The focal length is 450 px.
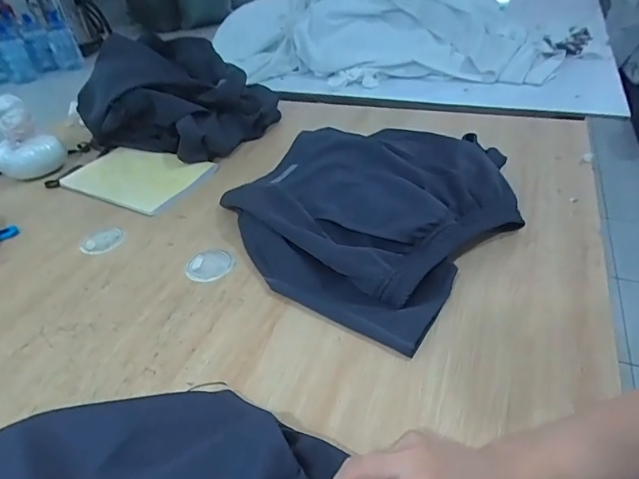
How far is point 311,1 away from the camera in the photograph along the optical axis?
4.155ft

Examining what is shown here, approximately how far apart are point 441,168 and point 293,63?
0.767 m

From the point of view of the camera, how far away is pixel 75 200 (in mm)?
792

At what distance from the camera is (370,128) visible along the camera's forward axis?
3.433 feet

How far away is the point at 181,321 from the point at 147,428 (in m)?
0.174

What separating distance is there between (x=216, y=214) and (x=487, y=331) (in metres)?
0.450

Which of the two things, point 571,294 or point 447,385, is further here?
point 571,294

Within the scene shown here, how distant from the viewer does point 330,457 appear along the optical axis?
376 millimetres

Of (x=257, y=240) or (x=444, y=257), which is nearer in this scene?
(x=444, y=257)

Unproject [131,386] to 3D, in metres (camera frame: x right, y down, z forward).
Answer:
(-0.203, 0.158, 0.481)

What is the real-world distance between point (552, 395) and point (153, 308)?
1.529 ft

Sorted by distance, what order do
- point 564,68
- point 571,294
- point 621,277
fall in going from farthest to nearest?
point 621,277 > point 564,68 > point 571,294

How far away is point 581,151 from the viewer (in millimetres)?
784

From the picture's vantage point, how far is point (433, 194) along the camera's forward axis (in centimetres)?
59.9

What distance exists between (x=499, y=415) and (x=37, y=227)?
2.401 ft

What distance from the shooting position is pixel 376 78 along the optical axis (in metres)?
1.150

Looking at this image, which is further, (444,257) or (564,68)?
(564,68)

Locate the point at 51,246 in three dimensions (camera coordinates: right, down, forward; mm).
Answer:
(-416, 10, 693)

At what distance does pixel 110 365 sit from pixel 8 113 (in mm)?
585

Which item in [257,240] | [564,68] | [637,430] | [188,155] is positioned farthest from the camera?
[564,68]

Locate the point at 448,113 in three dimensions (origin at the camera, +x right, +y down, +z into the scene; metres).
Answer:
(0.281, -0.276, 0.975)

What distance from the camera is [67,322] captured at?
0.563 meters

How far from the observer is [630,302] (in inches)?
58.55
